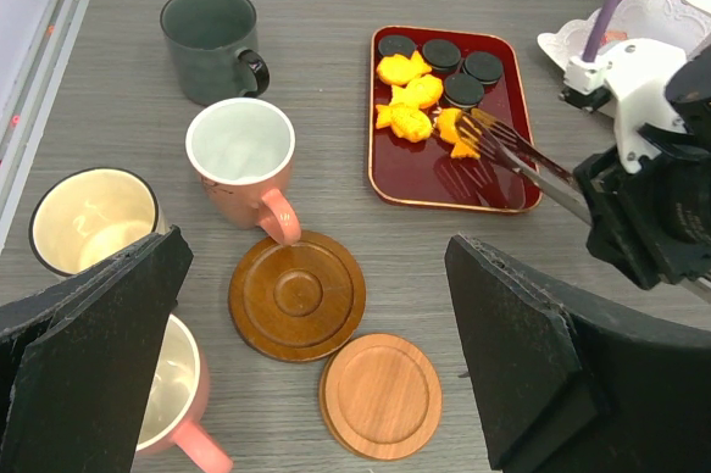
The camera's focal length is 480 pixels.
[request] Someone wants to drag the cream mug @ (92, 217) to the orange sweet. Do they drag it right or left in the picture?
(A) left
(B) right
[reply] (B)
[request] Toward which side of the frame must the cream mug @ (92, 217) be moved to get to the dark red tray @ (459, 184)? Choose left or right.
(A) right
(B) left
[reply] (A)
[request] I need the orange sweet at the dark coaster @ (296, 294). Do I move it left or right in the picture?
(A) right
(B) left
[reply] (B)
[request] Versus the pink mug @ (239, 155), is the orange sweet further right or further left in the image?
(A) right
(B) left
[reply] (A)
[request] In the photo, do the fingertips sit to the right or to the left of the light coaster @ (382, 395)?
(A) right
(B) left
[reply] (B)
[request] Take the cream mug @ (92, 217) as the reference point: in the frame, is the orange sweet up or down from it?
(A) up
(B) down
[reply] (A)
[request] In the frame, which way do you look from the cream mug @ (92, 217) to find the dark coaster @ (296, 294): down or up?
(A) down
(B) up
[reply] (A)
